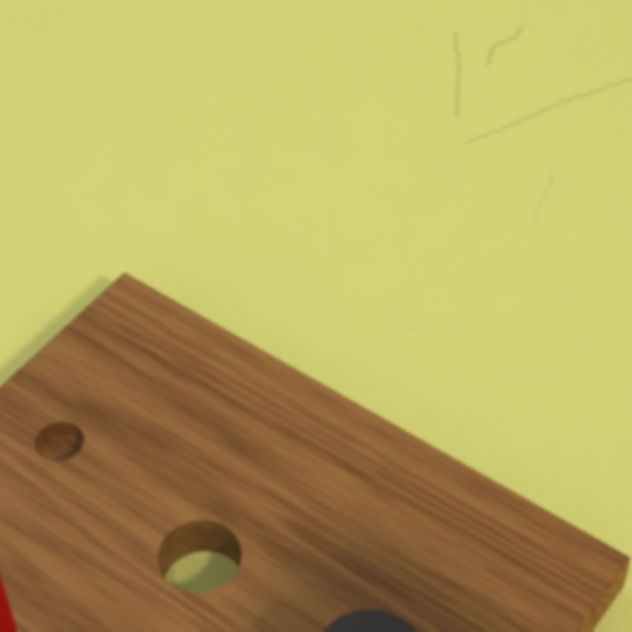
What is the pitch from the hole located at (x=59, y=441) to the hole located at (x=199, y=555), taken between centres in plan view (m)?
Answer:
0.03
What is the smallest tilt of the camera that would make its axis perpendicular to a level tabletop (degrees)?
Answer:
41
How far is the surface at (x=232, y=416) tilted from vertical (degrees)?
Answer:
90
